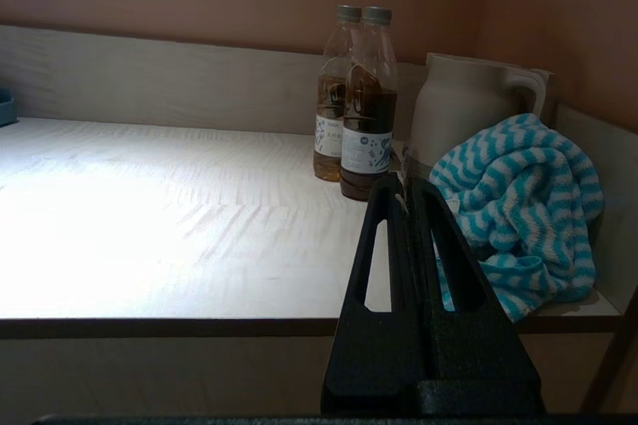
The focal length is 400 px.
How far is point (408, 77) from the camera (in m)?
0.750
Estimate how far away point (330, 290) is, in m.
0.354
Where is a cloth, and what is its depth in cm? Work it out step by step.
Location: (516, 174)
Endpoints: (486, 129), (583, 298)
Size in pixels = √((583 − 486)² + (298 − 129)²) = 195 px
True size ≈ 19.1 cm
Distance from the camera = focal length × true size ÷ size in pixels = 400 × 19.1 ÷ 195 = 39.2 cm
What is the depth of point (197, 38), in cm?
70.8
